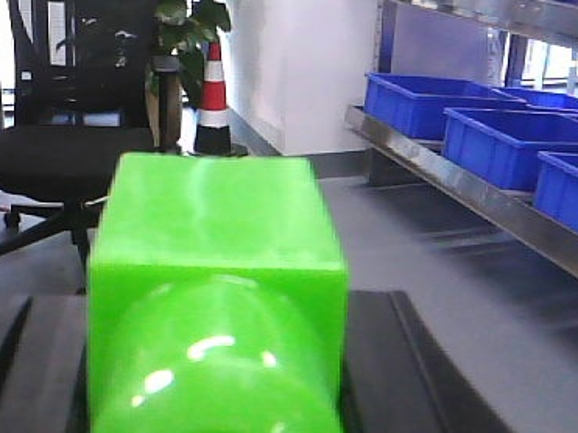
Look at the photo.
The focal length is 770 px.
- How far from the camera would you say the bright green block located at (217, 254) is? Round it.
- roughly 0.09 metres
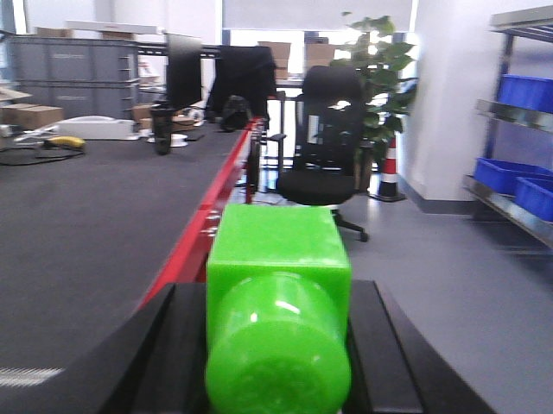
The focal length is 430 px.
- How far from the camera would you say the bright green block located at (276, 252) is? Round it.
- roughly 0.10 metres
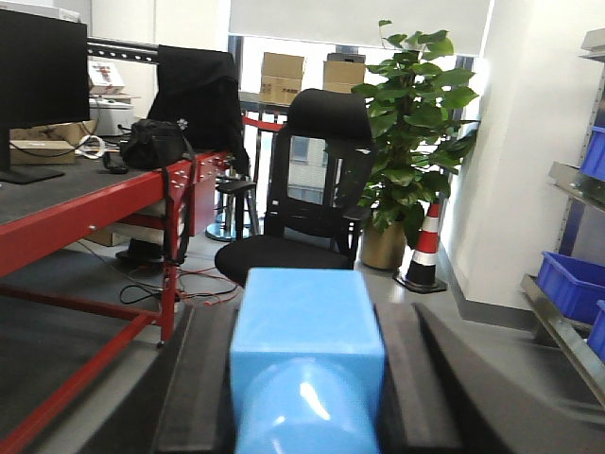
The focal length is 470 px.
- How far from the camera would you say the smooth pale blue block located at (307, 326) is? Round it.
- roughly 0.09 metres
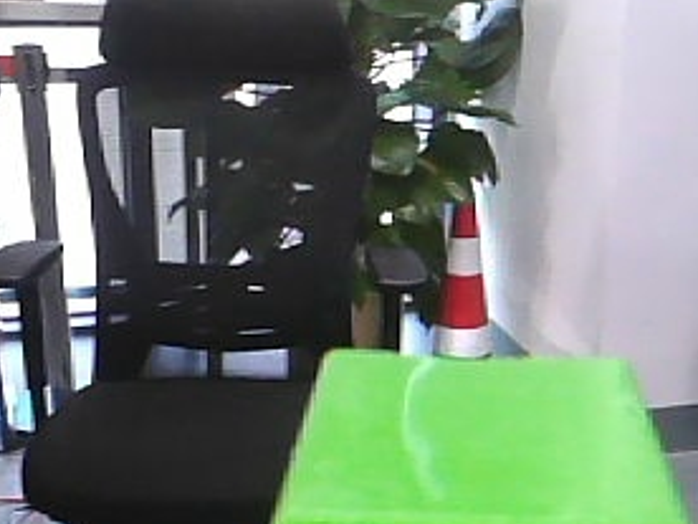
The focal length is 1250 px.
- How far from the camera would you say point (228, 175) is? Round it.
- roughly 2.13 metres
